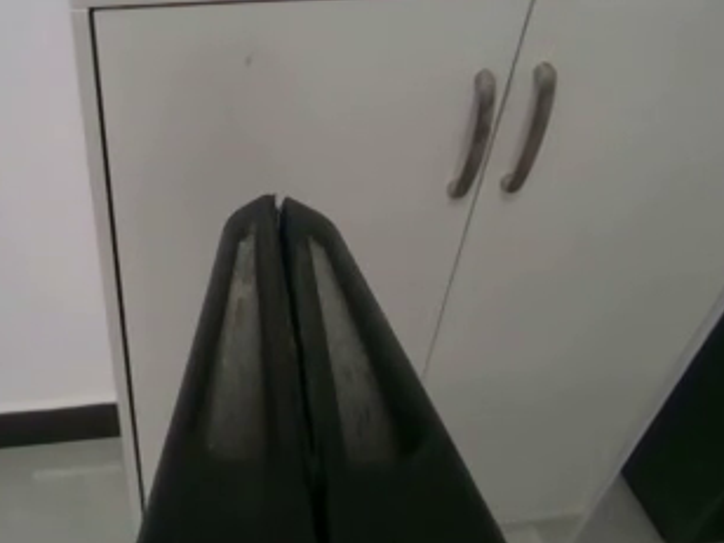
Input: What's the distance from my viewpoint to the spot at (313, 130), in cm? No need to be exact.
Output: 43
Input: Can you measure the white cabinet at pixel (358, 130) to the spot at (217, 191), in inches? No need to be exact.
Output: 3
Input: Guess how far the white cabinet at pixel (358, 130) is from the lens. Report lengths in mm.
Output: 438
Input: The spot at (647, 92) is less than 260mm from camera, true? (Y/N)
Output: N
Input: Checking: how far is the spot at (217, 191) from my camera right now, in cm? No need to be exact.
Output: 43
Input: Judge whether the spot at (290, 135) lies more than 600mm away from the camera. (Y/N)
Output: N
